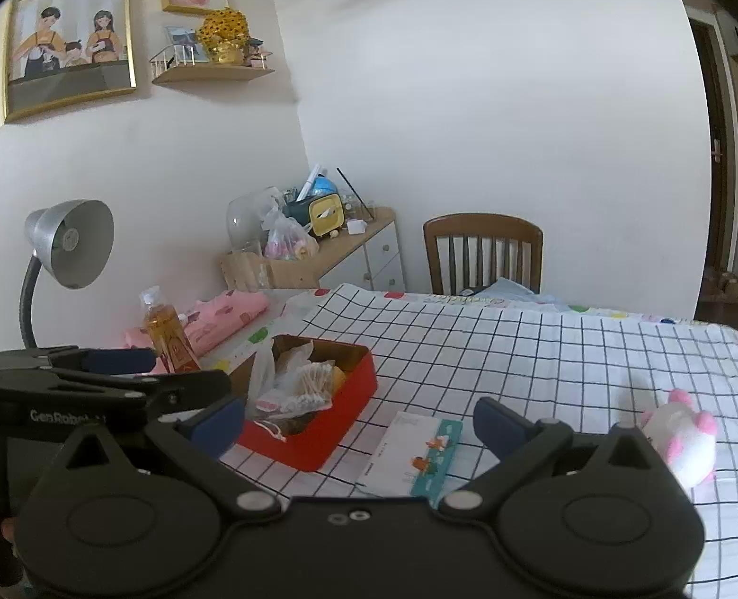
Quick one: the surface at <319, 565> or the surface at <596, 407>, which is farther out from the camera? surface at <596, 407>
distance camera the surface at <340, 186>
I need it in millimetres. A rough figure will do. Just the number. 1394
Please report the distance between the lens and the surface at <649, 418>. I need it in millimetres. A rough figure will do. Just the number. 279
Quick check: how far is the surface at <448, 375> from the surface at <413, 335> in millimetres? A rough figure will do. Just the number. 129
